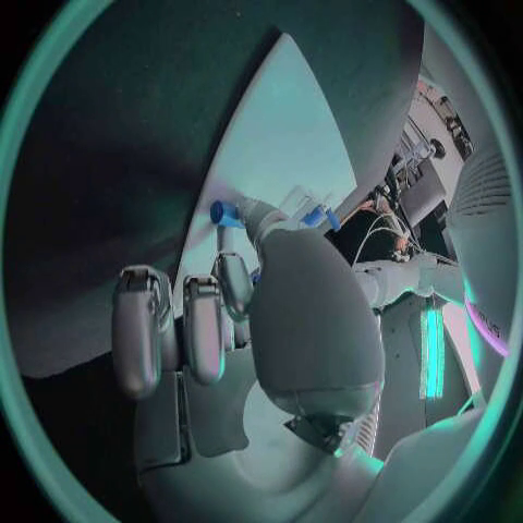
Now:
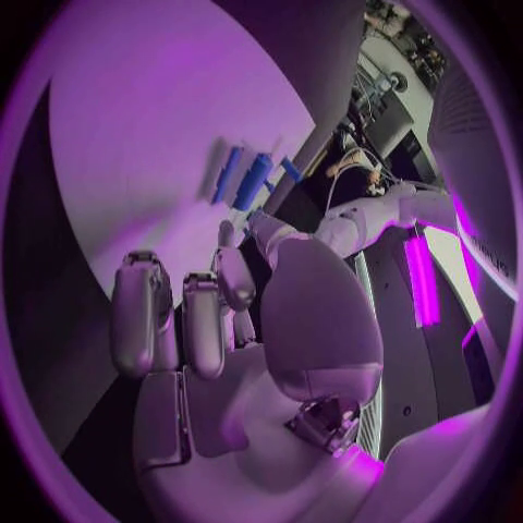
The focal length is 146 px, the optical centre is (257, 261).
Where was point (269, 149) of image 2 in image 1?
[321, 200]
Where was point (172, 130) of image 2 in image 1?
[278, 171]
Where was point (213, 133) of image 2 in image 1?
[295, 180]
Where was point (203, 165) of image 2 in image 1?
[281, 199]
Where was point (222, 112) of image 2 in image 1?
[305, 169]
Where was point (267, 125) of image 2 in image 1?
[325, 183]
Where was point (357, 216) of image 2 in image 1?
[381, 275]
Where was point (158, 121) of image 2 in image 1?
[274, 162]
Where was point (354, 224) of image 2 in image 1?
[376, 282]
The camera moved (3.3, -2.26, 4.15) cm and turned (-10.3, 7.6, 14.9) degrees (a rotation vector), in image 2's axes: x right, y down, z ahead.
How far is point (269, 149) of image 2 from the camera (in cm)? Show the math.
Same point in image 1: (321, 200)
Lens distortion: too large to triangulate
Depth by eye ≈ 18.2 cm
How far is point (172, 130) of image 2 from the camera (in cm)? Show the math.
Same point in image 1: (278, 171)
Lens distortion: too large to triangulate
Depth by eye ≈ 6.3 cm
